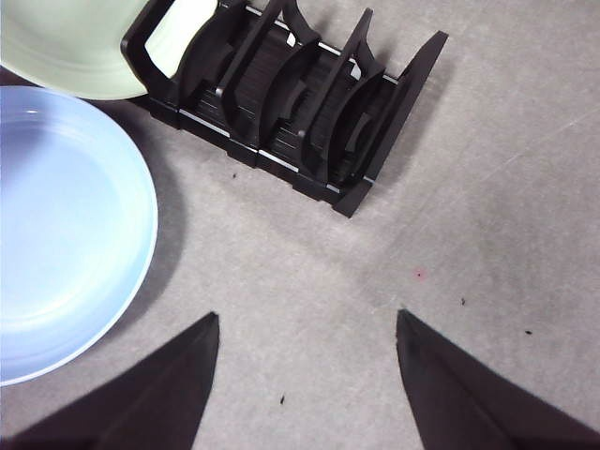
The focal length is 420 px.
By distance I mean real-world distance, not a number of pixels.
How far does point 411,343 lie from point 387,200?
0.762ft

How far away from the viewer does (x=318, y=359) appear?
0.30m

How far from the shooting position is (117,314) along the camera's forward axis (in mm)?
263

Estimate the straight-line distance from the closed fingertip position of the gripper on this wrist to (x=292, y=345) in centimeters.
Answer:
18.4

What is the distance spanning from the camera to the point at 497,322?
314 mm

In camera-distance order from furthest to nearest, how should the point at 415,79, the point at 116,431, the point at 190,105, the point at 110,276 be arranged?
the point at 190,105
the point at 110,276
the point at 415,79
the point at 116,431

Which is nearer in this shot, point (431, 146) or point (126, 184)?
point (126, 184)

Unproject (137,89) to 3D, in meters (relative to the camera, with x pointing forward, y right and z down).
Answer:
(0.295, -0.118, -0.093)

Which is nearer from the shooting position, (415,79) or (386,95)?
(415,79)

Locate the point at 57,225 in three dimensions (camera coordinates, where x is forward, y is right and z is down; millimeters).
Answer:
(297, -174, 1)

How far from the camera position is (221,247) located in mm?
309

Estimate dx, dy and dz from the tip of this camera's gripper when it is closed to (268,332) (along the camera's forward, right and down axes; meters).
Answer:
(0.175, -0.028, 0.047)

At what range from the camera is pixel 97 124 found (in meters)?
0.29

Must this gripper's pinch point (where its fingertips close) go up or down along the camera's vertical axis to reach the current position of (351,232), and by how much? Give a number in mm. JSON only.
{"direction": "up", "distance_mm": 23}

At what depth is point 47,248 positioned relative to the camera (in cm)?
29.2

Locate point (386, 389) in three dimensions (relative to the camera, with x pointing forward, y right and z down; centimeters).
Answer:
(29.7, 5.5, 11.6)

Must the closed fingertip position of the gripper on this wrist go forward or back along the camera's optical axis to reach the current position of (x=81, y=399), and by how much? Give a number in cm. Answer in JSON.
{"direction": "back", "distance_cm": 4.5}

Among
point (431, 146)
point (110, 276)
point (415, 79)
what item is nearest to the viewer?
point (415, 79)

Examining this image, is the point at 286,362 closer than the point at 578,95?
Yes

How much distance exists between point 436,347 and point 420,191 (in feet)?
0.82

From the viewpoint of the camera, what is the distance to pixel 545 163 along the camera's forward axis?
347 millimetres

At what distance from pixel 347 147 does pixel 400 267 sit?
99 mm

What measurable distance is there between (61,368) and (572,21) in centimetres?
50.2

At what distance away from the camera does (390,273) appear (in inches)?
12.44

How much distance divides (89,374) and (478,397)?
0.916ft

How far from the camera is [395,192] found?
1.086ft

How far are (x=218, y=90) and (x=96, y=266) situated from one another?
0.15 m
